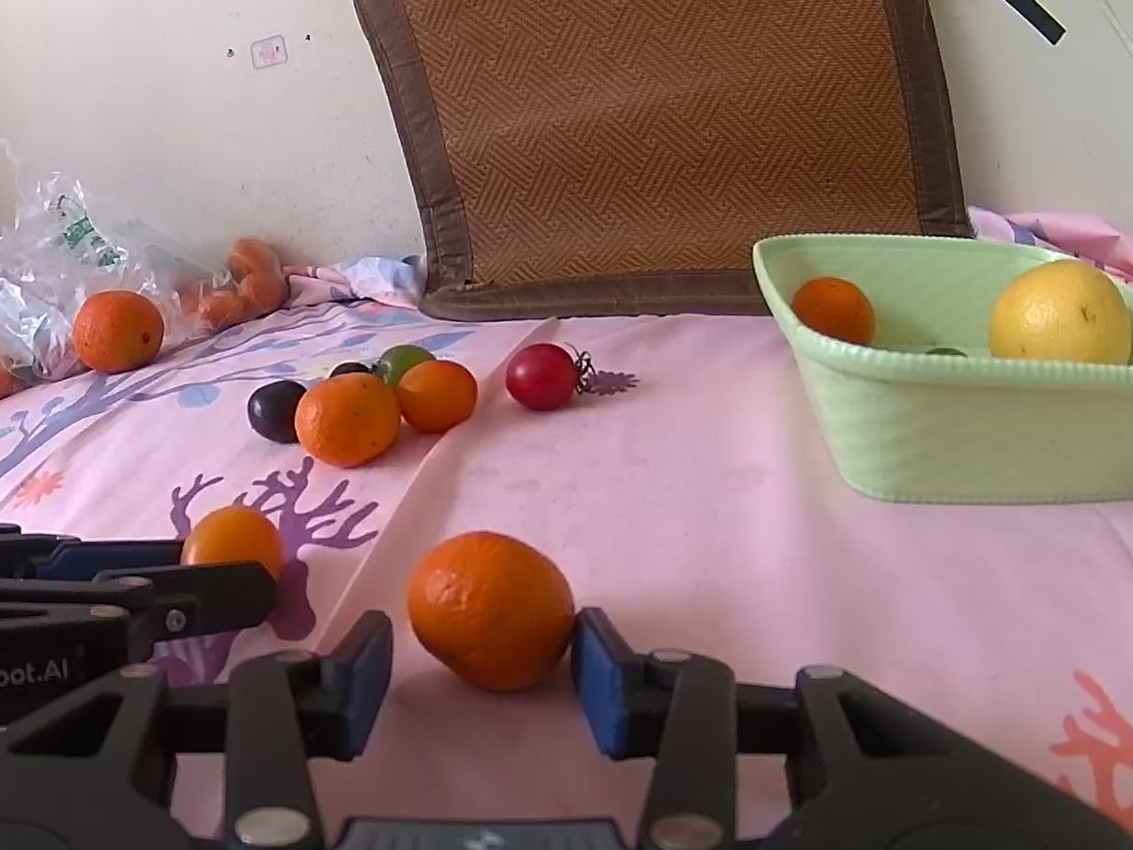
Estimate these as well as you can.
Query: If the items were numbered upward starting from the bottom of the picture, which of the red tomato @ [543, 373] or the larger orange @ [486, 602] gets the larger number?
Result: the red tomato
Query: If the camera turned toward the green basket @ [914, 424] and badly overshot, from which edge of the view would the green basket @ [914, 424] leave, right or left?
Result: left
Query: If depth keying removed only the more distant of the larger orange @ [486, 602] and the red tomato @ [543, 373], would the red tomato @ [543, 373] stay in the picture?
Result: no
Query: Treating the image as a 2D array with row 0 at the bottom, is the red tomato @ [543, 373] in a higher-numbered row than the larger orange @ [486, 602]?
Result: yes
